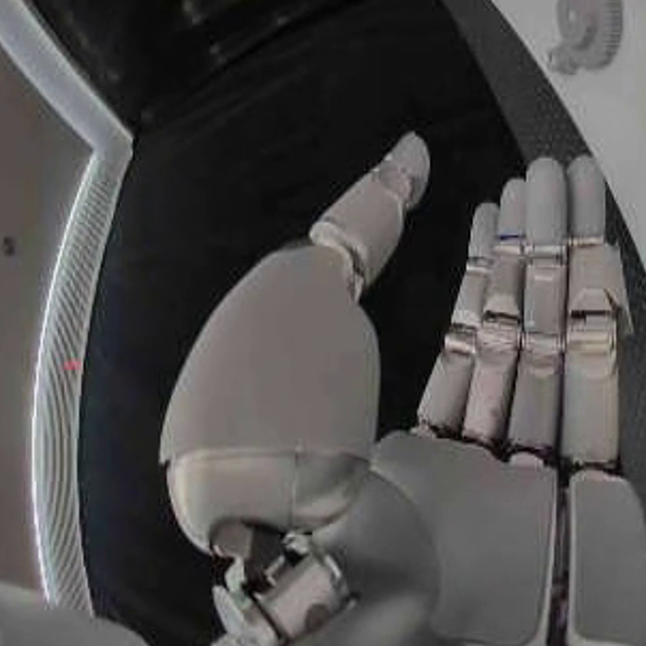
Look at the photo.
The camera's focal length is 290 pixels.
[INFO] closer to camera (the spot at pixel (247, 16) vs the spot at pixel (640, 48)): the spot at pixel (640, 48)
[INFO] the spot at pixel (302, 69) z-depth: 69.1 cm
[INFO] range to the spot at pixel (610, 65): 7.3 cm
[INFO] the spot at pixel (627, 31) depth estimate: 5.2 cm
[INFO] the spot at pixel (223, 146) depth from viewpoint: 80.4 cm
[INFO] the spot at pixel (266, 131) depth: 72.8 cm
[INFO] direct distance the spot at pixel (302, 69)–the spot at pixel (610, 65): 79.3 cm
